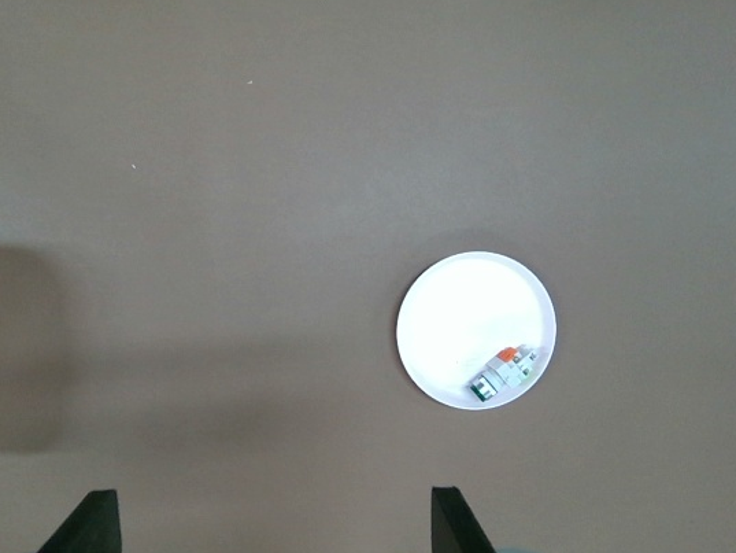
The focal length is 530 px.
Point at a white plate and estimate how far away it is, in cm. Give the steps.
Location: (476, 303)
Endpoints: (396, 331), (555, 331)
Size in pixels = 555 - 396 = 159 px
True size ≈ 18.5 cm
Distance = focal length × true size / size in pixels = 530 × 18.5 / 159 = 61.7 cm
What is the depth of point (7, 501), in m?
0.665
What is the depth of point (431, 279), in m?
0.620
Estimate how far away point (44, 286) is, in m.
0.639
